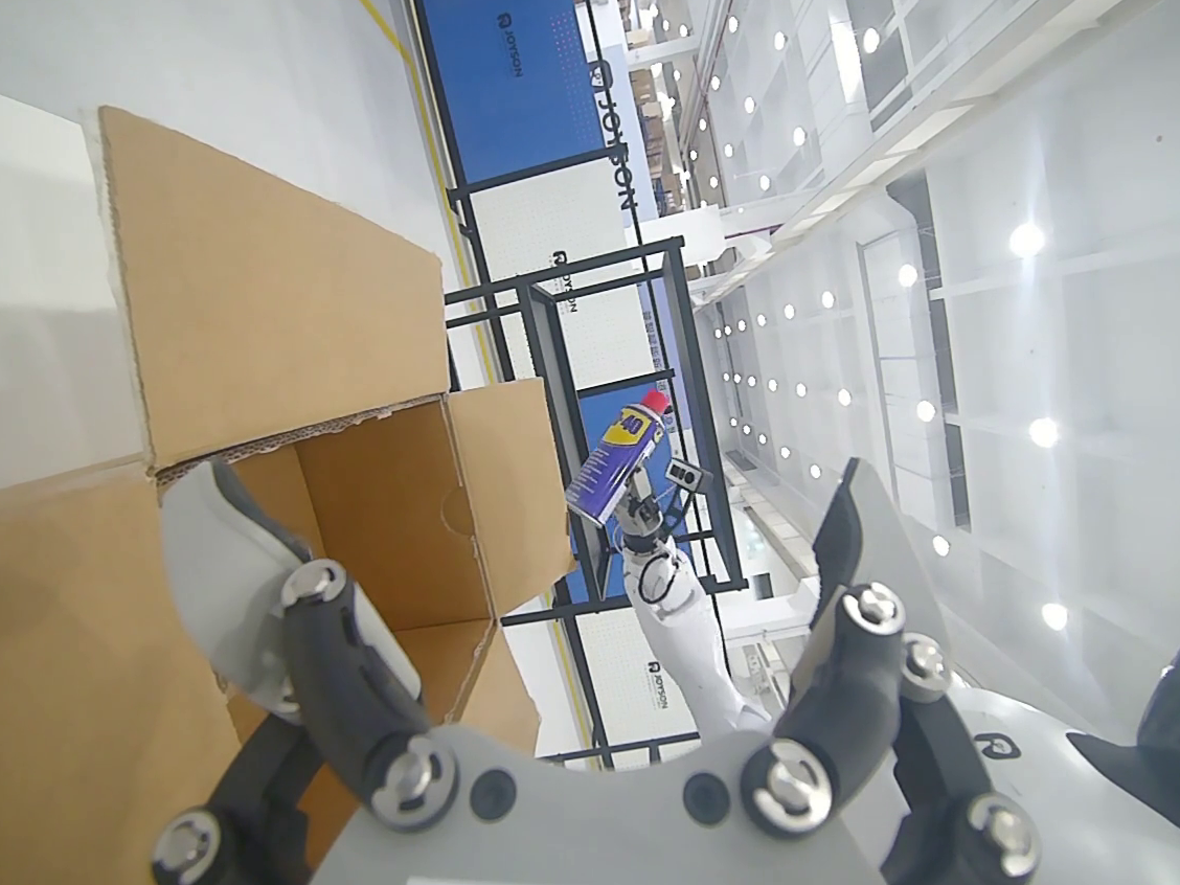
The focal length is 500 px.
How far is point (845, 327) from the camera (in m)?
5.504
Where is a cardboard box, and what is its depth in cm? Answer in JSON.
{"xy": [284, 328], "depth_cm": 22.2}
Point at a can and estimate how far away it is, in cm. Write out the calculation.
Position in the image: (637, 428)
Edges: (580, 514), (661, 392)
Size in the image = √((661 - 580)² + (514 - 392)²) = 146 px
Physical size ≈ 19.6 cm
Distance from the camera = focal length × physical size / size in the image = 500 × 19.6 / 146 = 67.1 cm
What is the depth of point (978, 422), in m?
4.197
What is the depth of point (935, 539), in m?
4.835
